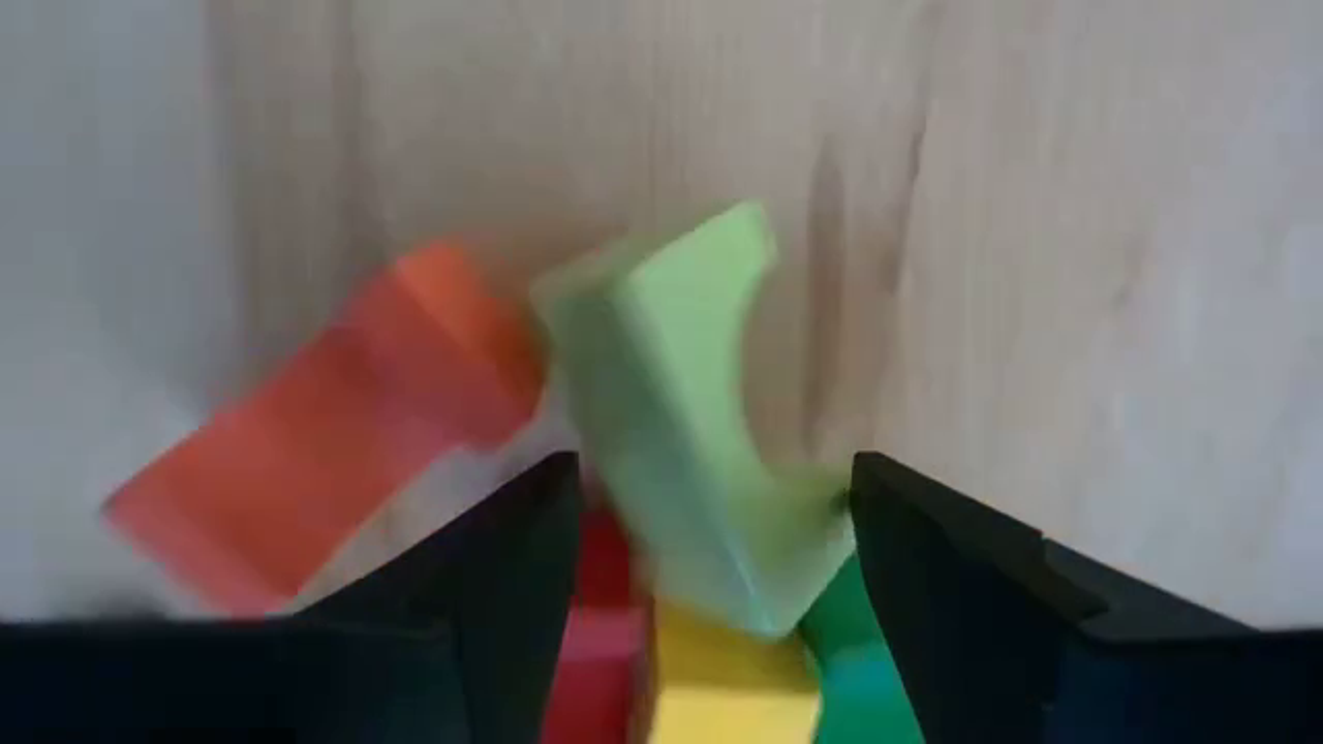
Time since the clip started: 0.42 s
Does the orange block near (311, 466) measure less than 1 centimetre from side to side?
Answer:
no
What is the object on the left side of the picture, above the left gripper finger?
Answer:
An orange-red block
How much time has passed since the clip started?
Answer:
0.42 s
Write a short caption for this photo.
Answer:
Gripper among colourful blocks
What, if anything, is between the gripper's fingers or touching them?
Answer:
A light green block with a curved cutout is between the gripper's fingers.
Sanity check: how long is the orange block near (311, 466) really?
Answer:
It comes to about 6.8 centimetres.
